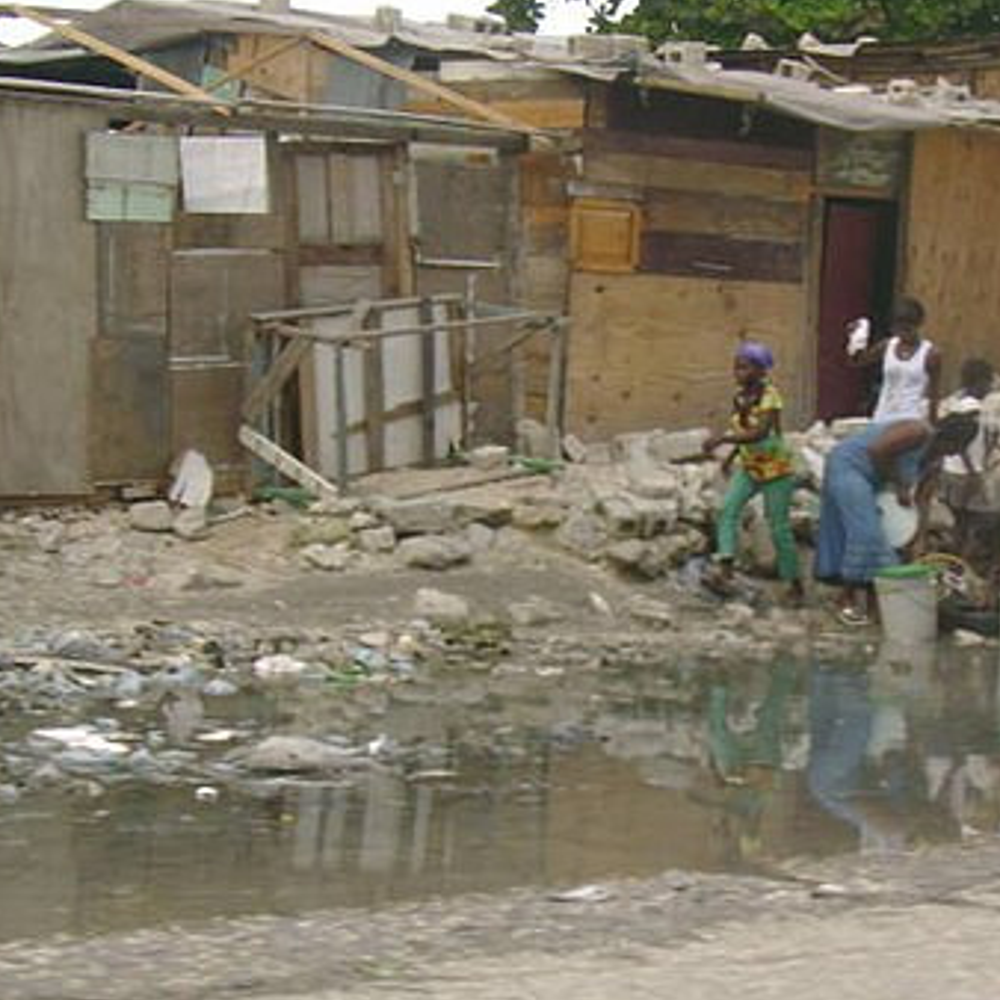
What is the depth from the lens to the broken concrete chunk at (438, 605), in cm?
1115.6
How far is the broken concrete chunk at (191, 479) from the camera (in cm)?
1284.4
